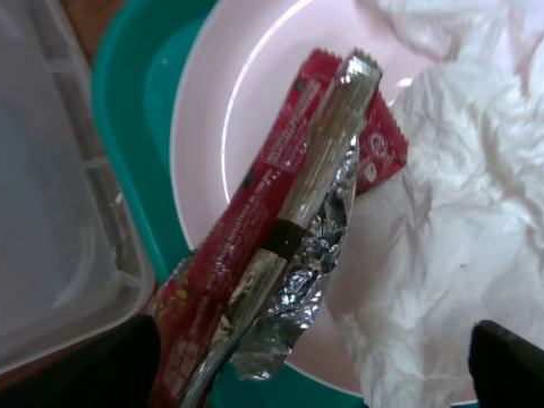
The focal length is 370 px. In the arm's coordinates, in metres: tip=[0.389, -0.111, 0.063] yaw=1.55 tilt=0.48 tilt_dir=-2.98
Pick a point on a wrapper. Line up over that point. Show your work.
Wrapper: at (294, 228)
Where the gripper would land: (321, 306)
Error right in the picture ≈ -0.008 m
Error up in the picture ≈ 0.027 m
Picture right, in the arm's axes = (cos(yaw), sin(yaw)) = (cos(1.55), sin(1.55)) = (0.021, 1.000)
Picture up, in the arm's axes = (-sin(yaw), cos(yaw)) = (-1.000, 0.021)
Move = error right × picture right + error up × picture up = -0.008 × (0.021, 1.000) + 0.027 × (-1.000, 0.021) = (-0.027, -0.007) m
New position = tip + move = (0.389, -0.111) + (-0.027, -0.007) = (0.362, -0.118) m
Distance to move = √((-0.027)² + (-0.007)²) = 0.028 m
Lined up before the move (within 0.02 m)? 0.028 ≥ 0.02, so no
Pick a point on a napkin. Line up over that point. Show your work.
Napkin: at (496, 215)
Where the gripper would land: (321, 306)
Error right in the picture ≈ 0.069 m
Error up in the picture ≈ 0.031 m
Picture right, in the arm's axes = (cos(yaw), sin(yaw)) = (cos(1.55), sin(1.55)) = (0.021, 1.000)
Picture up, in the arm's axes = (-sin(yaw), cos(yaw)) = (-1.000, 0.021)
Move = error right × picture right + error up × picture up = 0.069 × (0.021, 1.000) + 0.031 × (-1.000, 0.021) = (-0.030, 0.070) m
New position = tip + move = (0.389, -0.111) + (-0.030, 0.070) = (0.359, -0.041) m
Distance to move = √((-0.030)² + 0.070²) = 0.076 m
Lined up before the move (within 0.02 m)? 0.076 ≥ 0.02, so no
